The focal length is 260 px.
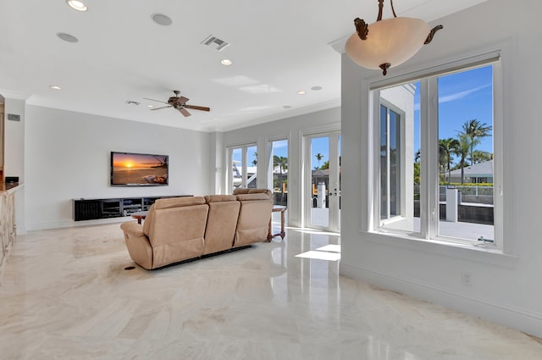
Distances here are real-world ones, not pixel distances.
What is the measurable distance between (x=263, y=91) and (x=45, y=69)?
3.45 meters

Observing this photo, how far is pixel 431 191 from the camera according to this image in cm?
273

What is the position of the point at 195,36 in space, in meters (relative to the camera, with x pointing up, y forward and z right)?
(1.67, 3.04, -0.88)

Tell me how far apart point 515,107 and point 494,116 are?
182 mm

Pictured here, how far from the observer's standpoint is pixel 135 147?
7.36 meters

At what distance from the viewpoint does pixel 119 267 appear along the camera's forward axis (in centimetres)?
356

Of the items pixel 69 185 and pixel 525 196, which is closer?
pixel 525 196

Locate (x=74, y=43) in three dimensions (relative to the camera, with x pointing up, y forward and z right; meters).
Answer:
(1.67, 3.22, -2.42)

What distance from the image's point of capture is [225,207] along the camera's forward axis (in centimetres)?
390

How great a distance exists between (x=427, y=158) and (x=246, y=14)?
7.82ft

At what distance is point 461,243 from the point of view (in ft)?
8.27

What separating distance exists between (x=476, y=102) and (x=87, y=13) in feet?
12.9

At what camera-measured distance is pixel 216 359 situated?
5.87 feet

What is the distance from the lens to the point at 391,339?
2.02m

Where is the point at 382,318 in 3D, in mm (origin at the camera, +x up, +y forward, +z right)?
(-1220, 2305, 978)

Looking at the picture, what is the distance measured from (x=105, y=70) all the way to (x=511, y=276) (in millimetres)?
5496

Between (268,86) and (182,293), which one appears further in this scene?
(268,86)

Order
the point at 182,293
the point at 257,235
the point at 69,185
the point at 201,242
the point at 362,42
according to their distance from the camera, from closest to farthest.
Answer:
the point at 362,42
the point at 182,293
the point at 201,242
the point at 257,235
the point at 69,185

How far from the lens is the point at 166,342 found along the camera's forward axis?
1967 millimetres

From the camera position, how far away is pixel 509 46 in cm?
218

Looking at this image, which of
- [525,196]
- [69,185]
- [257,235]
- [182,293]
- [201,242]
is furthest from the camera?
[69,185]

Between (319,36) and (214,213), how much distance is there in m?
2.67
